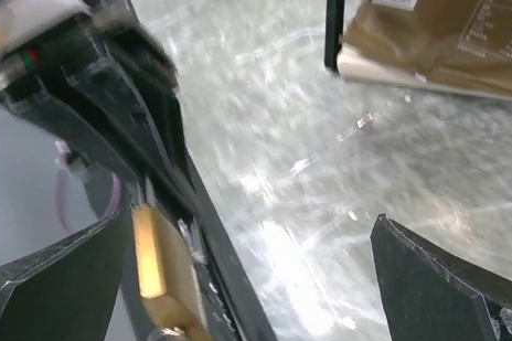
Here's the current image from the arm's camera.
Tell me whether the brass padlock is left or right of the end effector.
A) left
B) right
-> A
